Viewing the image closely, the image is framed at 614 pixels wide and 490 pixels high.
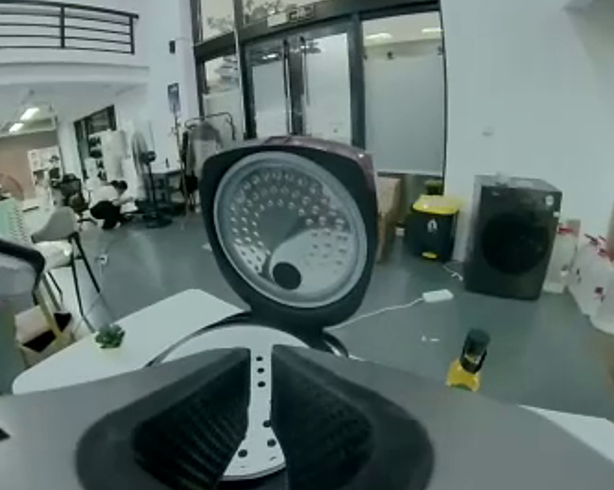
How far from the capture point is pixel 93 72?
2.894 meters

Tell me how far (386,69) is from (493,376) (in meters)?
2.889

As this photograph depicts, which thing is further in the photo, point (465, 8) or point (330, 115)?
point (330, 115)

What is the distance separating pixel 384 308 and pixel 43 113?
6.275 meters

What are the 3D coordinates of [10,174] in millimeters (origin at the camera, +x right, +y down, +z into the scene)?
(-5353, -1136, 3261)

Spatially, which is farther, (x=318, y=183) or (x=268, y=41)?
(x=268, y=41)

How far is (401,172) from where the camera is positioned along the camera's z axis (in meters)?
3.024

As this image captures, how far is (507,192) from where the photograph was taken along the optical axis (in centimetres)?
177.7

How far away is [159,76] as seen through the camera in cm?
345.9

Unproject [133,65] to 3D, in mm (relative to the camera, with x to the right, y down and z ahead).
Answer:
(-2707, -2844, 3336)

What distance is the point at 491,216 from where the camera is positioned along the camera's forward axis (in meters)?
1.885

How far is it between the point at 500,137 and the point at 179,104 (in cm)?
405.3

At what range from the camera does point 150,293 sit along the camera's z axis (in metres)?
2.127

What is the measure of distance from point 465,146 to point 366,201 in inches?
105.36

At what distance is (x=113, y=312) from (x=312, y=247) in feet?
7.133

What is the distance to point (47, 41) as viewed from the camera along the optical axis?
6.898ft

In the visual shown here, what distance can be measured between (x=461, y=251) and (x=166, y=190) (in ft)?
13.053

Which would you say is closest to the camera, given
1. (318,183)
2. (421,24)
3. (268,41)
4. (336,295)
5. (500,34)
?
(318,183)

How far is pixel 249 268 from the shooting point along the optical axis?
1.443ft

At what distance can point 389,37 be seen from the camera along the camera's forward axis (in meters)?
2.488

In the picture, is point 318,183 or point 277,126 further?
point 277,126

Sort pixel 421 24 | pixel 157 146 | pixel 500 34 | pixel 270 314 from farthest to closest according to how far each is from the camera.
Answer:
pixel 157 146 > pixel 421 24 > pixel 500 34 > pixel 270 314

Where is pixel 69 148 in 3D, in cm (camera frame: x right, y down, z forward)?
(-471.3, -184.2, 412.6)
